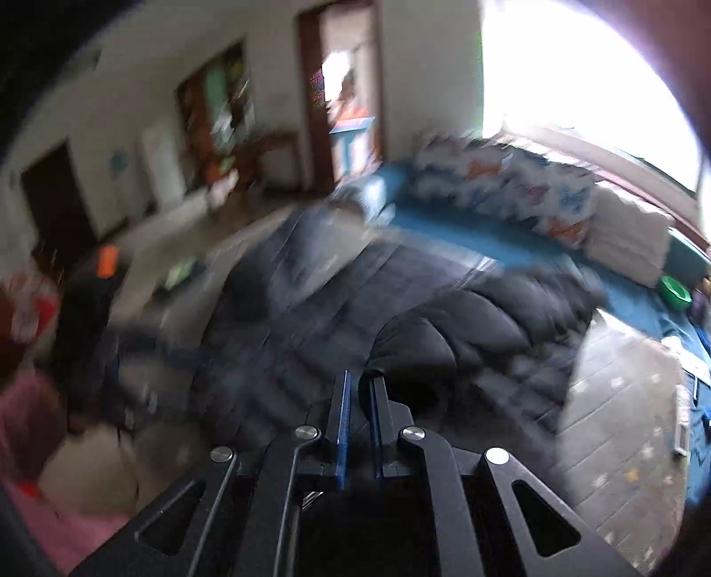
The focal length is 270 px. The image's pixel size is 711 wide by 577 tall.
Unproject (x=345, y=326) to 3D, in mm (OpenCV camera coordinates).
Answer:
(-17, 25, 337)

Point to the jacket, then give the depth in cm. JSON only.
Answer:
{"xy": [275, 355], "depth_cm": 31.4}

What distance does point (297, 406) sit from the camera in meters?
0.257

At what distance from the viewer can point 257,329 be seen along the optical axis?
0.349 m

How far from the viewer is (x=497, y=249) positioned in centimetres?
119.7

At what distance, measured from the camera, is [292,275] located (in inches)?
16.16

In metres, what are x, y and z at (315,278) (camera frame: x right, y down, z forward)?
(-0.068, -0.043, 0.425)

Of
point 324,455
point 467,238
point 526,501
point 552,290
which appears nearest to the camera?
point 526,501

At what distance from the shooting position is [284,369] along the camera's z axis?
0.972 feet

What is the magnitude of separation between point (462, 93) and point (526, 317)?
2055 mm

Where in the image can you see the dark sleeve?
[413, 346]

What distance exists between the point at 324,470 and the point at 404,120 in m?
2.367

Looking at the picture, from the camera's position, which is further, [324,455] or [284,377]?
[284,377]

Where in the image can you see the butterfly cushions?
(501,191)

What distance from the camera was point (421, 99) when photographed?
5.288ft

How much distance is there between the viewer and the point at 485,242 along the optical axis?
1250 millimetres

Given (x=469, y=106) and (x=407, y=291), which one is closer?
(x=407, y=291)

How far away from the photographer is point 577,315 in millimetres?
239

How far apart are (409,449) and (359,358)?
0.234 meters

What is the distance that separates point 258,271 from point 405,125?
2.088m
